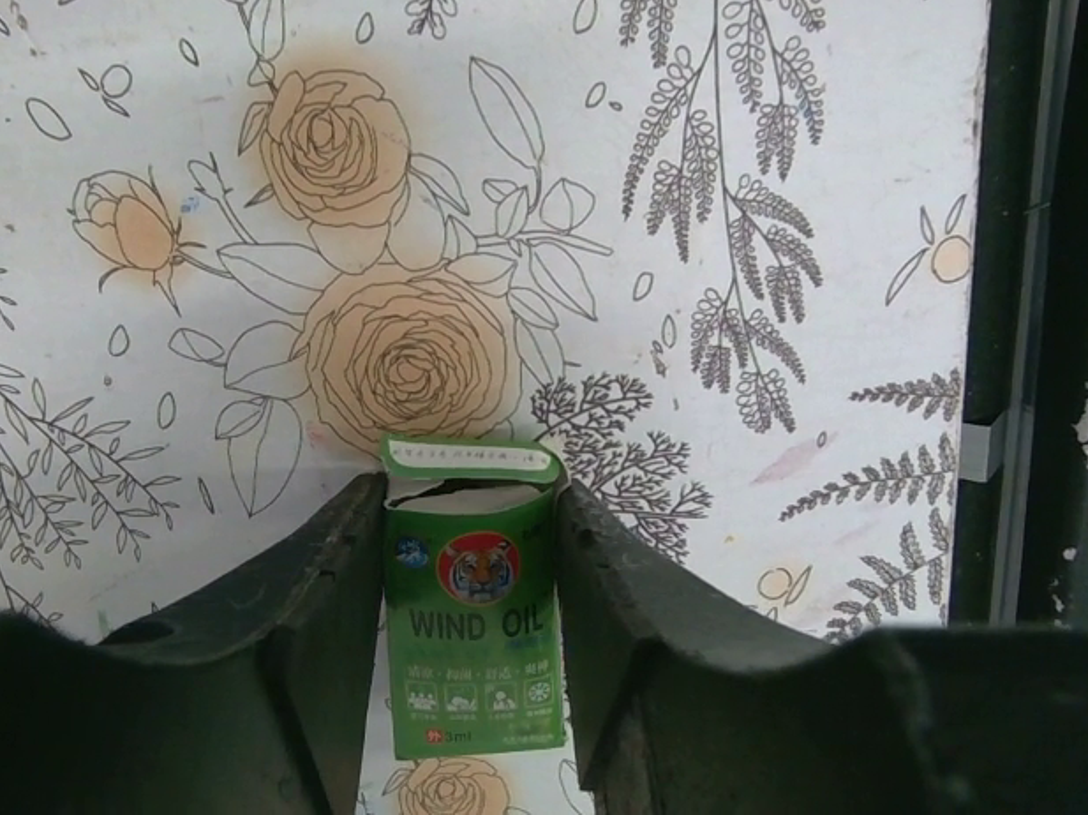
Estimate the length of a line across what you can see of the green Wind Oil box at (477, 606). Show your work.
Physical span ≈ 5.8 cm
Endpoints: (473, 439), (481, 751)
Span in the image = √((481 − 473)² + (751 − 439)²) = 312 px
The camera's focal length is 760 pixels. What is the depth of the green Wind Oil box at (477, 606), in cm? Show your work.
Distance = focal length × physical span / span in the image = 760 × 5.8 / 312 = 14.1 cm
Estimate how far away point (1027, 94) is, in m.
0.133
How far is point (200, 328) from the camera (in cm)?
14.1
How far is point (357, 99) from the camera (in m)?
0.129
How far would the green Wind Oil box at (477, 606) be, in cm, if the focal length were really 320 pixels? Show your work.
Distance = focal length × physical span / span in the image = 320 × 5.8 / 312 = 5.9 cm
